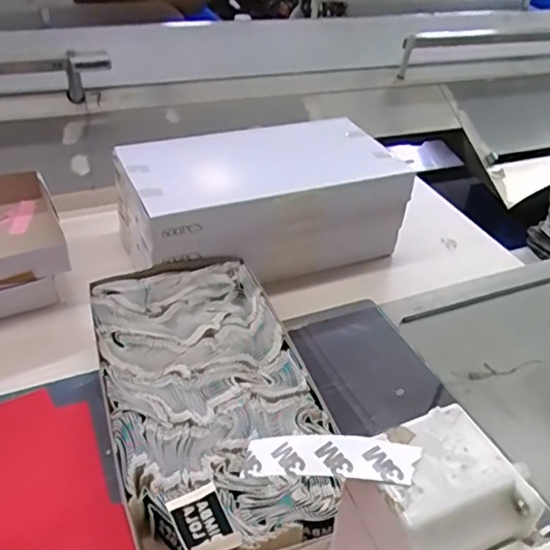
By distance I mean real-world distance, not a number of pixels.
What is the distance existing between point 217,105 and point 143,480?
36.30 inches

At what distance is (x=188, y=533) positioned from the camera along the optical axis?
386mm

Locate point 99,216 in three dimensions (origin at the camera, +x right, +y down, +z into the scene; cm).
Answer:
(-23.0, -7.6, 76.6)

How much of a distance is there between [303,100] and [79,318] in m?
0.794

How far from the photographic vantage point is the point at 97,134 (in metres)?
1.083

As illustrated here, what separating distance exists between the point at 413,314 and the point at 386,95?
0.935 m

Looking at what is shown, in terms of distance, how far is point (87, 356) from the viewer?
1.885ft

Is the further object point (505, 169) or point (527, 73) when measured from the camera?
point (527, 73)

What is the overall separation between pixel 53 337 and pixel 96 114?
0.665m

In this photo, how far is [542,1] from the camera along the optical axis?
2101mm

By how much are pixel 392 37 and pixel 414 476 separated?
5.931ft

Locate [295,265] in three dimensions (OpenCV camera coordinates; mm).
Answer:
(24, -11, 687)

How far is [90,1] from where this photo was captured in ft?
5.413

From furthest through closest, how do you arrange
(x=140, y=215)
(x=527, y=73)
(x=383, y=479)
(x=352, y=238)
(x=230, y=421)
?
(x=527, y=73) → (x=352, y=238) → (x=140, y=215) → (x=230, y=421) → (x=383, y=479)

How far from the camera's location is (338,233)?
67.1cm

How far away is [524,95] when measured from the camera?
1.501 metres

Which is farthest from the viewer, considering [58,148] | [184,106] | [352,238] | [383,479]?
[184,106]

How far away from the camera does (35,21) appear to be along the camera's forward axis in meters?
1.559

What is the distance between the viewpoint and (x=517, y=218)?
49.21 inches

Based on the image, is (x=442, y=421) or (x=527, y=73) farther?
(x=527, y=73)

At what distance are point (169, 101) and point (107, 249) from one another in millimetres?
588

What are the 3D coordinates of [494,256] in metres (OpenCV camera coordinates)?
(0.289, -0.024, 0.771)

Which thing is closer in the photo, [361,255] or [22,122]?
[361,255]
